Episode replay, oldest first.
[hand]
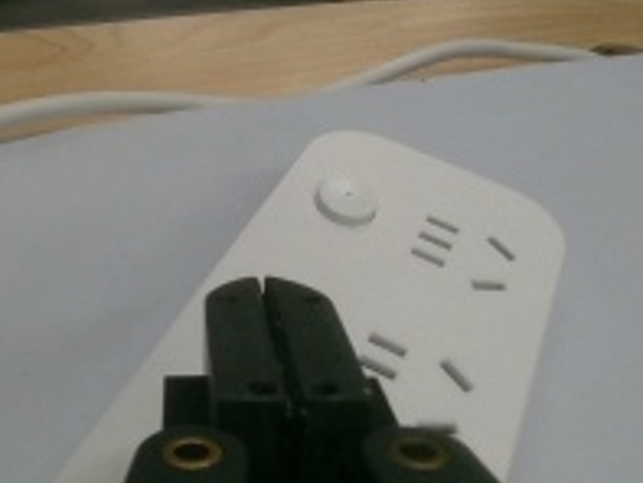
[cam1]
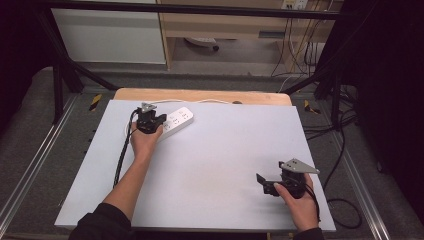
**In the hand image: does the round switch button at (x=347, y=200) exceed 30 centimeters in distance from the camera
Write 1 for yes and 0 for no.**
0

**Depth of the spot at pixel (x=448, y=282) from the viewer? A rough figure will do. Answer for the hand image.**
Approximately 16 centimeters.

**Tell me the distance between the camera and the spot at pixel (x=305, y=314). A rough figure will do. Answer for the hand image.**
Approximately 10 centimeters.

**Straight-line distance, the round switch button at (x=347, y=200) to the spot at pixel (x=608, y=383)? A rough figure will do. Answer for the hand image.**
Approximately 9 centimeters.

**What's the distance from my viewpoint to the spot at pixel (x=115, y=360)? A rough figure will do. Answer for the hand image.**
Approximately 16 centimeters.

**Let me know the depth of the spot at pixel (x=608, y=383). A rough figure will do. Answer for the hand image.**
Approximately 20 centimeters.

